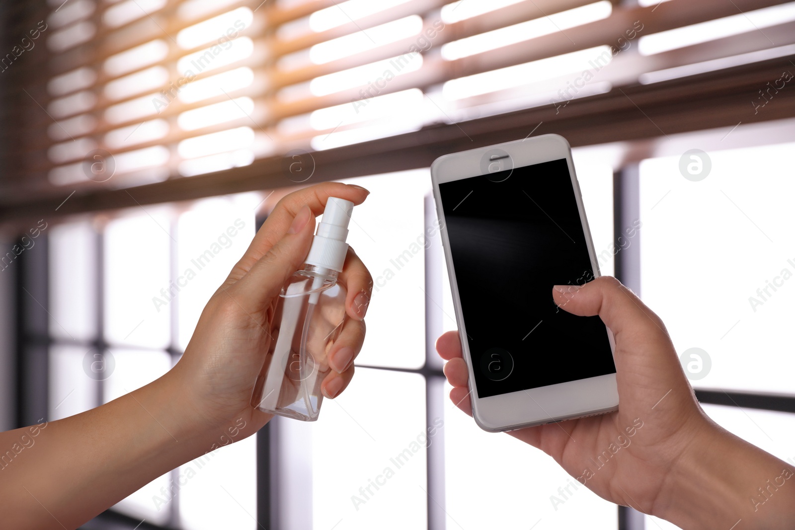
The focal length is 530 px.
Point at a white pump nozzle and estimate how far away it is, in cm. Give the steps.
Location: (332, 235)
Edge pixels: (324, 266), (341, 198)
Span in pixels = √((341 − 324)² + (266 − 198)²) = 70 px
Physical span ≈ 3.5 cm
Depth = focal length × physical span ÷ span in pixels = 530 × 3.5 ÷ 70 = 26.5 cm
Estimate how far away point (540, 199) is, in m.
0.299
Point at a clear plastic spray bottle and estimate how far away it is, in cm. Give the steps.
Location: (307, 324)
Edge pixels: (281, 415), (342, 198)
Span in pixels = √((342 − 281)² + (415 − 198)²) = 225 px
Physical span ≈ 12.0 cm
Depth = focal length × physical span ÷ span in pixels = 530 × 12.0 ÷ 225 = 28.3 cm
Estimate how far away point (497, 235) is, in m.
0.299
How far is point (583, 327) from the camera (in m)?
0.292
